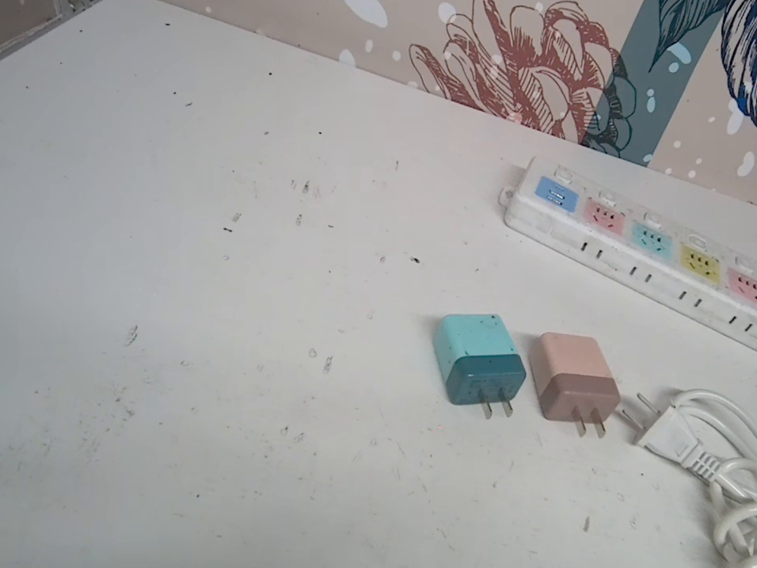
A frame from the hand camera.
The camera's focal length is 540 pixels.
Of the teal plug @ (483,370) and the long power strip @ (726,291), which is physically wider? The long power strip.
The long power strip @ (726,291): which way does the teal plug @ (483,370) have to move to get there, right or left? Right.
